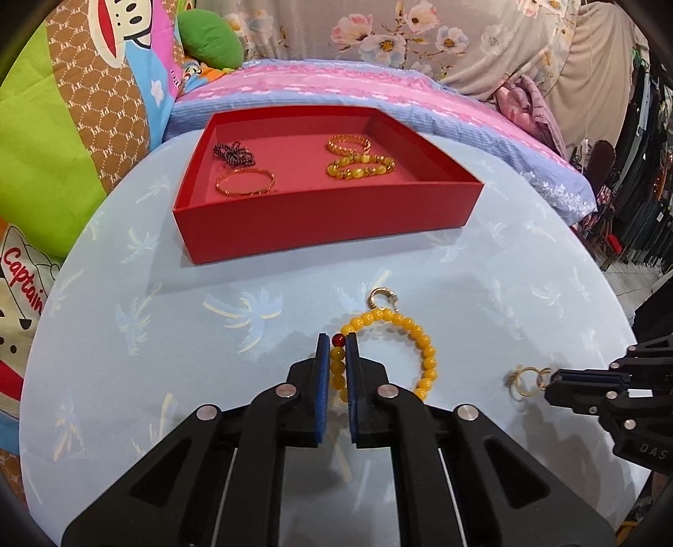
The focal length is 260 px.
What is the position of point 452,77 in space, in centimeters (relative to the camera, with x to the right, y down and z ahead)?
(57.6, -97.0, 91.3)

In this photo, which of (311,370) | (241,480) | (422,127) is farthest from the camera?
(422,127)

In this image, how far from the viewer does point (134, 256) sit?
0.166 meters

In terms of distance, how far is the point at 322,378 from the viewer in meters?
0.087

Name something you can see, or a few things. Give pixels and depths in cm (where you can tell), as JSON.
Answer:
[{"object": "yellow beaded bracelet", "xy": [425, 358]}, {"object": "pale blue palm-print desk", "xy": [168, 337], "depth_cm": 13.1}]

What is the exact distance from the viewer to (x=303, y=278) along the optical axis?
172 millimetres

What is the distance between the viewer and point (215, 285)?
16.0 centimetres

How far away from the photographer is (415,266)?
190 mm

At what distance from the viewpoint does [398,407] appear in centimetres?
7.0

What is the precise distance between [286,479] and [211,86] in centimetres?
75.9

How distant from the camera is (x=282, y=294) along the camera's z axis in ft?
0.531

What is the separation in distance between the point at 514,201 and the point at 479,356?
270 millimetres

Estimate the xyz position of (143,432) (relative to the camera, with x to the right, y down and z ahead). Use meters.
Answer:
(-0.105, 0.087, 0.091)

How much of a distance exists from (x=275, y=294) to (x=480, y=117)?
2.761ft

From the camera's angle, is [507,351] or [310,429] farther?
[507,351]

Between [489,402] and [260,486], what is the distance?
14.2 cm

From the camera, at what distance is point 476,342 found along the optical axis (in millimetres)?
152

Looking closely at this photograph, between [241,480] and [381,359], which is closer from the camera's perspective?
[241,480]
